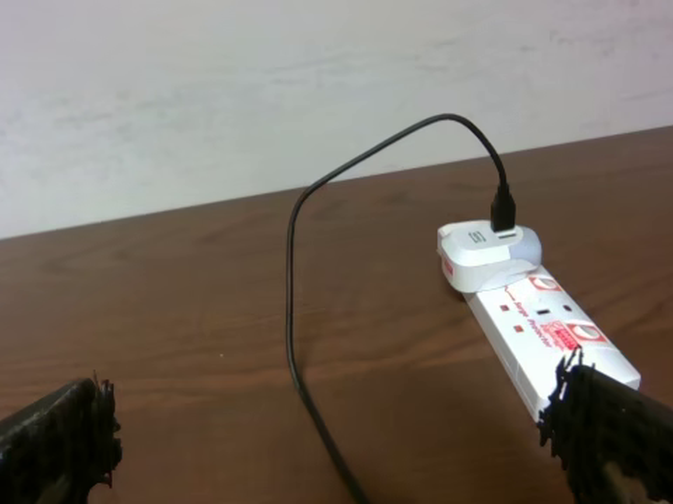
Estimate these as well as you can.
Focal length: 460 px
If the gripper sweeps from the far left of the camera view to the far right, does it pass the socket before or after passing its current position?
after

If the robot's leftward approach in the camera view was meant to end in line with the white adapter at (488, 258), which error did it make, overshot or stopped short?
overshot

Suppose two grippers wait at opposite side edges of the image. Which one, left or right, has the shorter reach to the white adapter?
right

